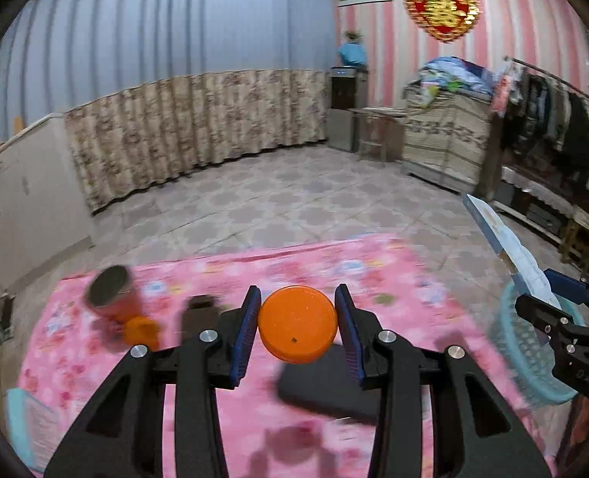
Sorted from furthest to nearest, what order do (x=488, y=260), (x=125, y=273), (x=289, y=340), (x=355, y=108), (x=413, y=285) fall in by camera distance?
(x=355, y=108) > (x=488, y=260) > (x=413, y=285) > (x=125, y=273) > (x=289, y=340)

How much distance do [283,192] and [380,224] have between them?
28.30 inches

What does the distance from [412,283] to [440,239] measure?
1111 millimetres

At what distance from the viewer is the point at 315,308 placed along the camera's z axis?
10.5cm

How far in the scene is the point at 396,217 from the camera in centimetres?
139.7

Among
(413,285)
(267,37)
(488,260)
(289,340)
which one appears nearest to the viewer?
(289,340)

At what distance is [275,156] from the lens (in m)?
2.439

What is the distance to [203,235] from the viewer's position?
1.273 meters

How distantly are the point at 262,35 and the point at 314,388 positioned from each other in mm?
2709

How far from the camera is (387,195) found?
1.654 meters

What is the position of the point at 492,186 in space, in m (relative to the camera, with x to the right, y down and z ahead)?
(1.759, -0.457, 1.529)

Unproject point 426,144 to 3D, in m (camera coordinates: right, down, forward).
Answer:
(1.141, -0.812, 1.709)

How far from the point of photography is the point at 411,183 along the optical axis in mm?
1869

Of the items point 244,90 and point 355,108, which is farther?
point 355,108

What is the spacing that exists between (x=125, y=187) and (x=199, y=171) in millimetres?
752

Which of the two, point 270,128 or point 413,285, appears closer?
point 413,285

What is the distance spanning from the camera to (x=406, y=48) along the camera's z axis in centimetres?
170.2

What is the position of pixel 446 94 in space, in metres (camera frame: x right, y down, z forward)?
(1.217, -1.150, 1.347)

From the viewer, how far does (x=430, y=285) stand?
1.006ft

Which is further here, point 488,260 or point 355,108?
point 355,108

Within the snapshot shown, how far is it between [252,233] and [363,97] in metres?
2.153

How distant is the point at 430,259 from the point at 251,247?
3.009 feet

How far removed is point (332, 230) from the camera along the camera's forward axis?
50.75 inches
